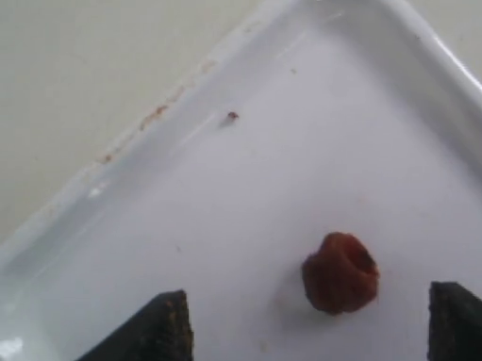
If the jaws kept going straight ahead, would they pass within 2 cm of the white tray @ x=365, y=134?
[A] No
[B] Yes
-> A
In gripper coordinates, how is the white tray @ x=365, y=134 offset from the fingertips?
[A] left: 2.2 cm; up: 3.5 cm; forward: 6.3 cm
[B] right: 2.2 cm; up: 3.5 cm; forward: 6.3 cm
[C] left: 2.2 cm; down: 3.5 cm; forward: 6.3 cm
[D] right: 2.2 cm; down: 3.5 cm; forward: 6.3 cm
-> B
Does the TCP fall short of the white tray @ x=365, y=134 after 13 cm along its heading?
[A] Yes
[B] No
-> B
